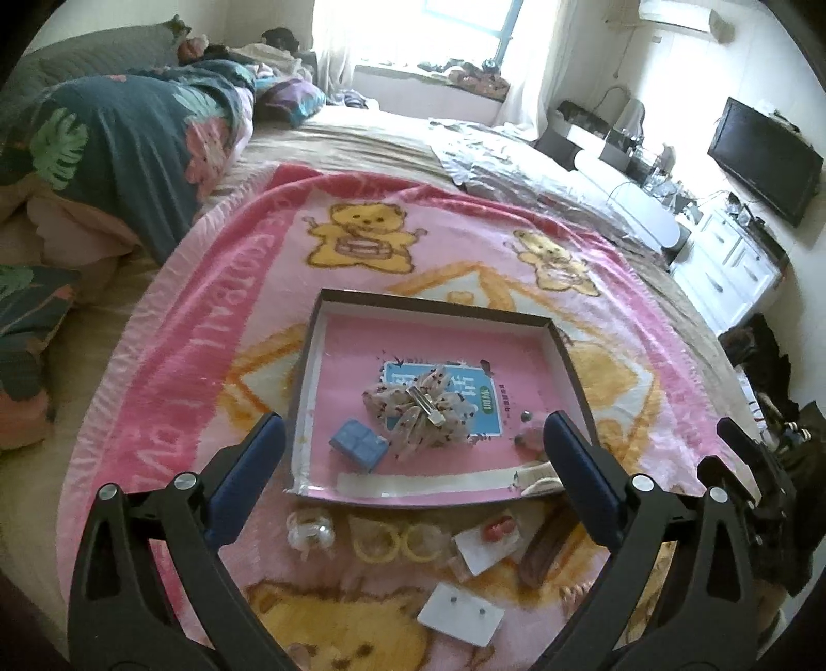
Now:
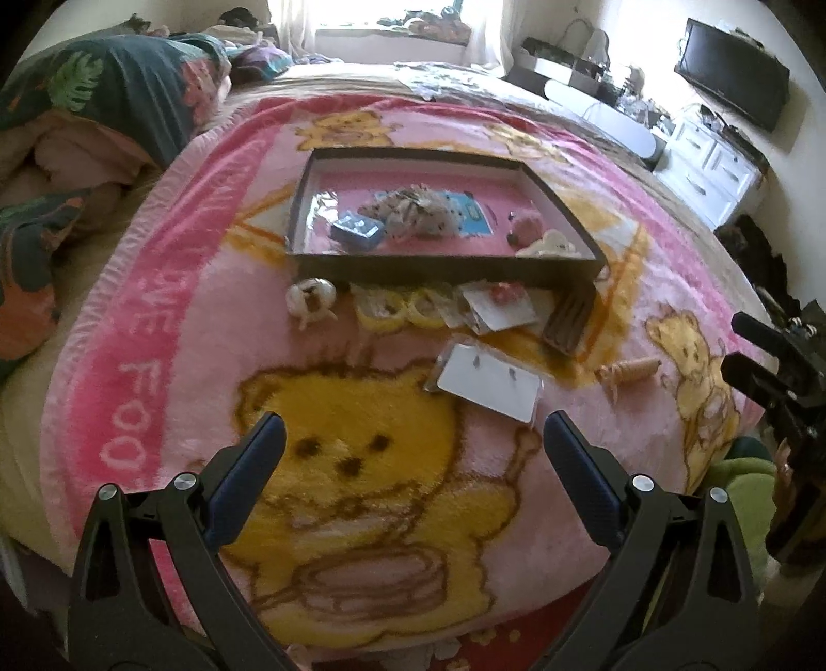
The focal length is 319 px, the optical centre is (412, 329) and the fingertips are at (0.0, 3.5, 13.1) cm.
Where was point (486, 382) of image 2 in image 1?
[458, 616]
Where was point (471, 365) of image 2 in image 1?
[449, 601]
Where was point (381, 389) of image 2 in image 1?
[369, 610]
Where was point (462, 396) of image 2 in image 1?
[434, 628]
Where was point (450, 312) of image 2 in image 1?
[440, 547]
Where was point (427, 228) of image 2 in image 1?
[433, 442]
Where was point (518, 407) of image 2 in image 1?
[480, 635]
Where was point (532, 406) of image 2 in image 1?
[492, 633]
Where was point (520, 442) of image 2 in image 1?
[474, 655]
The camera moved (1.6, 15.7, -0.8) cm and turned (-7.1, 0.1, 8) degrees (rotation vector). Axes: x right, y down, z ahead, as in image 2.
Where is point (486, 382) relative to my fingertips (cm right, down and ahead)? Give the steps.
In image 1: (458, 616)
Lens distortion: too large to triangulate
Depth by eye ~ 19.9 cm
Right of the camera ~ 4.8 cm
Down from the camera ~ 3.4 cm
Offset = (right, down, depth) - fingertips = (4.8, 3.4, 19.9) - (0.0, 3.5, 13.1) = (4.8, -0.1, 6.8) cm
Would the fingertips close on that exact spot? no
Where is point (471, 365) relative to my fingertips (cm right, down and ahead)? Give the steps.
In image 1: (449, 601)
Lens distortion: too large to triangulate
Depth by eye ~ 20.7 cm
Right of the camera = (x - centre x) * depth / focal length = (471 - 412) * 20.7 / 319 = 3.8 cm
Down from the camera = (y - centre y) * depth / focal length = (365 - 329) * 20.7 / 319 = 2.3 cm
Offset = (right, down, depth) - fingertips = (3.8, 2.3, 20.7) - (0.0, 3.5, 13.1) = (3.8, -1.2, 7.6) cm
Would the fingertips close on that exact spot? no
